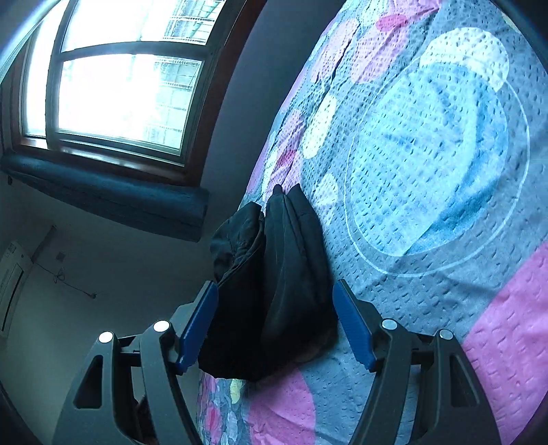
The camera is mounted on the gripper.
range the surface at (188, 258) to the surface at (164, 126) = 77.4 cm.
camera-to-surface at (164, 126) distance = 75.8 cm.
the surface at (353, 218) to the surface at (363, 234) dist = 2.1 cm.
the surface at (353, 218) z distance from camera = 16.7 cm.
